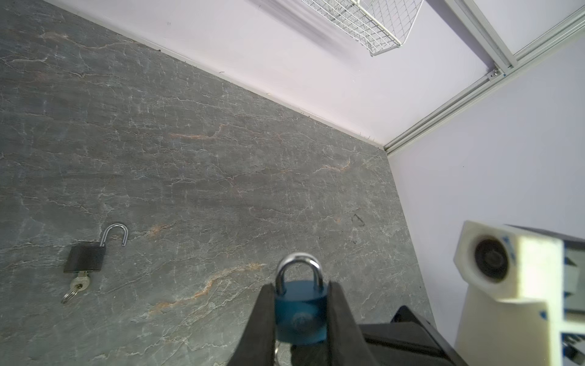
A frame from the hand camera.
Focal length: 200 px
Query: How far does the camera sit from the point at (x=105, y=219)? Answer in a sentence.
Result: The range from the camera to the point at (x=105, y=219) is 28.8 cm.
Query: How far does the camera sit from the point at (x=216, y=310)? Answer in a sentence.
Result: The range from the camera to the point at (x=216, y=310) is 31.1 cm.
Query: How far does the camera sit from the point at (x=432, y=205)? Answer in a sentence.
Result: The range from the camera to the point at (x=432, y=205) is 65.6 cm.
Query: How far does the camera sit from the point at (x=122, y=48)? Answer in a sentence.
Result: The range from the camera to the point at (x=122, y=48) is 40.6 cm.
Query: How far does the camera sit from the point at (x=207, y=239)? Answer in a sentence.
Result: The range from the camera to the point at (x=207, y=239) is 34.5 cm.
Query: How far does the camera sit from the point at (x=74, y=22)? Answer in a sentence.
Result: The range from the camera to the point at (x=74, y=22) is 37.7 cm.
